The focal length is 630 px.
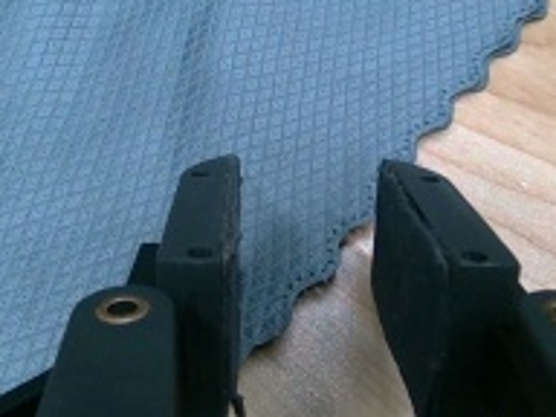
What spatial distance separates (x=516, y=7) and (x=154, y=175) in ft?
0.30

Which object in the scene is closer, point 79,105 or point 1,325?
point 1,325

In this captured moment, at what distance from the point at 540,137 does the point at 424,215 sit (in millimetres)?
61

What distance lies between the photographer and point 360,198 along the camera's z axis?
0.386 feet

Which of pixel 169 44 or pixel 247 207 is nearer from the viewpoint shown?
pixel 247 207

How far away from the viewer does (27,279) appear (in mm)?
110

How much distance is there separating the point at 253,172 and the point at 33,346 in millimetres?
50

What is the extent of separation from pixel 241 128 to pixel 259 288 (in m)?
0.04

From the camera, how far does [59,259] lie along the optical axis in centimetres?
11.3

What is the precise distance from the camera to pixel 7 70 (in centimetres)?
13.4

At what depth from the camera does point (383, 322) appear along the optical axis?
105 mm

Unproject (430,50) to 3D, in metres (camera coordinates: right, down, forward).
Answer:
(0.033, -0.035, 0.139)

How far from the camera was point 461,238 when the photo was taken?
0.244 feet

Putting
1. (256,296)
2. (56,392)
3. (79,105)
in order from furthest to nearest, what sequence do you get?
(79,105) > (256,296) > (56,392)

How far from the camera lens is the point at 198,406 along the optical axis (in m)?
0.07

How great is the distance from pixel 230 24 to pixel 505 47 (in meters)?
0.06

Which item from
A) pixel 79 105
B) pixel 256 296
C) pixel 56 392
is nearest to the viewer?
pixel 56 392

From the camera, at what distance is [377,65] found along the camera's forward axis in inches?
5.38

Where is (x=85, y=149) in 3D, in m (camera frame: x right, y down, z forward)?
(-0.039, -0.012, 0.125)

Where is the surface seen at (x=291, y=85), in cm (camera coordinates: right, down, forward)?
(0.3, -2.6, 13.3)

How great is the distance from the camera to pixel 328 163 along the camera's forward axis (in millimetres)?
123

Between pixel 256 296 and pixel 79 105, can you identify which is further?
pixel 79 105
